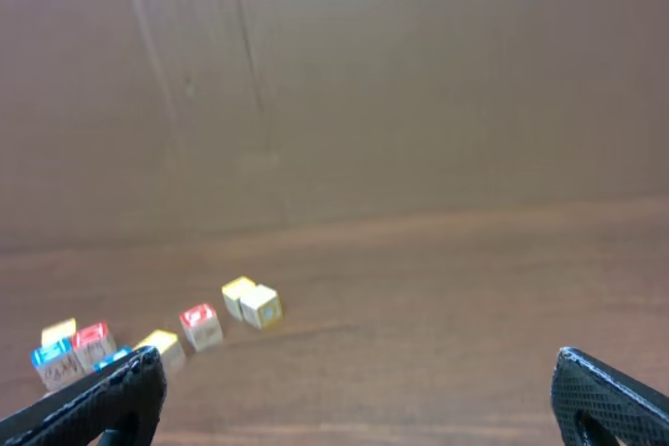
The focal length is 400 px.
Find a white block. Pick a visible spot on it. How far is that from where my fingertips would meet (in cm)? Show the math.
Where the fingertips would meet: at (354, 369), depth: about 9.5 cm
White block: at (198, 320), depth: about 40.3 cm
Forward = object depth - fingertip depth = 40.3 - 9.5 = 30.8 cm
Right of the fingertips: about -15.7 cm
Down from the fingertips: about 6.4 cm
Distance = sqrt(forward^2 + right^2 + down^2) = sqrt(30.8^2 + (-15.7)^2 + 6.4^2) = 35.2 cm
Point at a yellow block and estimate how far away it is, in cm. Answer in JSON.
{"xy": [60, 330], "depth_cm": 41.8}
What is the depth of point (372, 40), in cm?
53.9
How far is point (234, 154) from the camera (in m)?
0.617
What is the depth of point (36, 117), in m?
0.620
